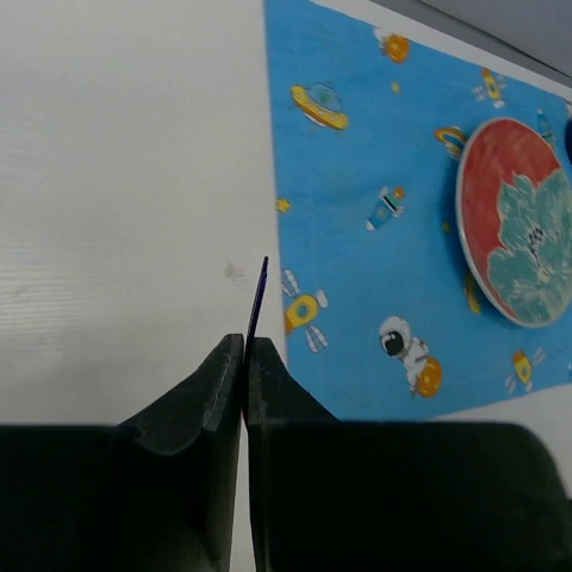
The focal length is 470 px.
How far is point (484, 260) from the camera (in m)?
0.447
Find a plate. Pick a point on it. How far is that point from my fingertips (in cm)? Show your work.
Where the fingertips would meet: at (248, 346), depth ~ 14.9 cm
Plate: at (521, 225), depth ~ 49.3 cm
Ahead = object depth - fingertip depth = 49.3 - 14.9 = 34.4 cm
Right of the fingertips ~ 27.8 cm
Down from the fingertips ~ -8.9 cm
Total distance = sqrt(ahead**2 + right**2 + down**2) = sqrt(34.4**2 + 27.8**2 + (-8.9)**2) = 45.1 cm
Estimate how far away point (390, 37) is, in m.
0.429
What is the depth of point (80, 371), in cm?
26.3
